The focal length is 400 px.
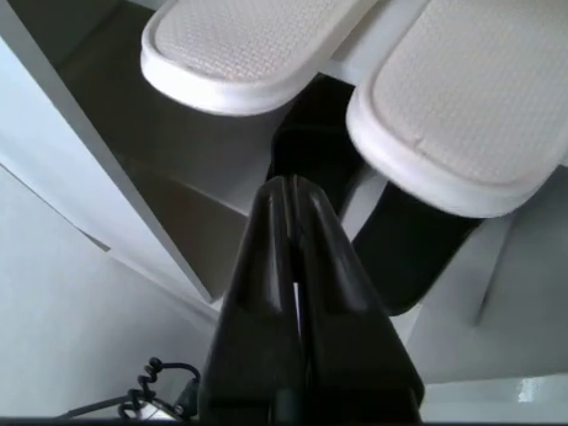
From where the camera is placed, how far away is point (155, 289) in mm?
732

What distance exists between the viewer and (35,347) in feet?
2.322

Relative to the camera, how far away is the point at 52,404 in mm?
672

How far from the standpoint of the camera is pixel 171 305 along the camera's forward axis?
0.717 m

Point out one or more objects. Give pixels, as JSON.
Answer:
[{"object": "white slippers", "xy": [460, 91]}]
